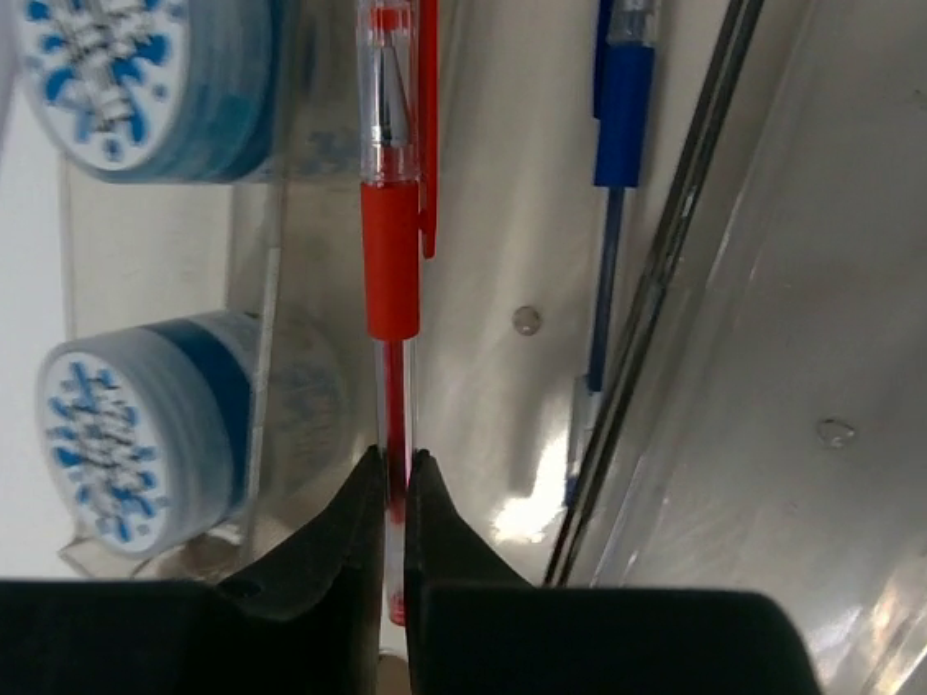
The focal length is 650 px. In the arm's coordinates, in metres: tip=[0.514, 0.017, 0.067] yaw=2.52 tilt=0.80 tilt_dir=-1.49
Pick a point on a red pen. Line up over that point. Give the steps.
Red pen: at (397, 31)
Where the gripper would land: (496, 416)
Offset right in the image ≈ 0.012 m (as if seen from straight overhead; perspective puts the point's pixel left of the landing spot)
Offset up in the image ≈ 0.088 m
Image right, in the arm's axes = (cos(yaw), sin(yaw)) = (cos(2.52), sin(2.52)) = (-0.813, 0.582)
Image up, in the arm's axes = (-sin(yaw), cos(yaw)) = (-0.582, -0.813)
Move = offset right × image right + offset up × image up = 0.012 × (-0.813, 0.582) + 0.088 × (-0.582, -0.813) = (-0.061, -0.065) m
New position = tip + move = (0.514, 0.017) + (-0.061, -0.065) = (0.453, -0.048) m
Length of the move = √((-0.061)² + (-0.065)²) = 0.089 m
Lined up before moving (within 0.02 m)? 0.089 ≥ 0.02, so no
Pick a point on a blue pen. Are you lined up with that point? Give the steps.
Blue pen: at (627, 25)
Where the gripper would land: (496, 416)
Offset right in the image ≈ 0.032 m
Offset up in the image ≈ 0.097 m
Image right, in the arm's axes = (cos(yaw), sin(yaw)) = (cos(2.52), sin(2.52)) = (-0.813, 0.582)
Image up, in the arm's axes = (-sin(yaw), cos(yaw)) = (-0.582, -0.813)
Move = offset right × image right + offset up × image up = 0.032 × (-0.813, 0.582) + 0.097 × (-0.582, -0.813) = (-0.082, -0.060) m
New position = tip + move = (0.514, 0.017) + (-0.082, -0.060) = (0.432, -0.043) m
Length of the move = √((-0.082)² + (-0.060)²) = 0.102 m
Lined up (within 0.02 m)? 0.102 ≥ 0.02, so no
